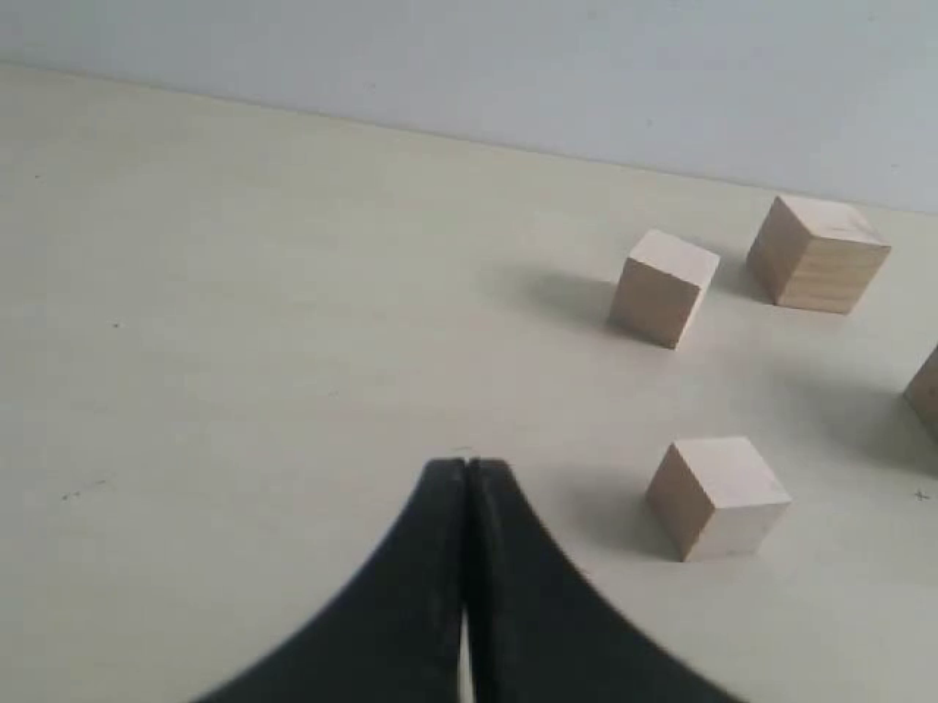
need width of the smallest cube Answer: About 54 mm.
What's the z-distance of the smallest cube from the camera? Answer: About 309 mm.
